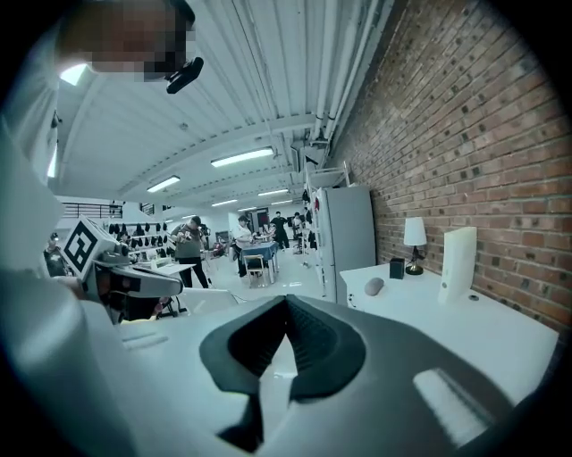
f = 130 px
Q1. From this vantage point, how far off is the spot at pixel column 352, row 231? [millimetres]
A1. 1388 millimetres from the camera.

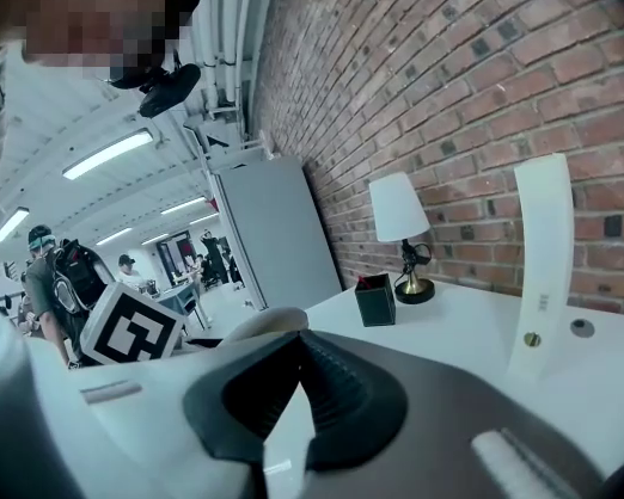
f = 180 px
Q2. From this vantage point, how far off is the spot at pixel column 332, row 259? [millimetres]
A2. 1293 millimetres from the camera.

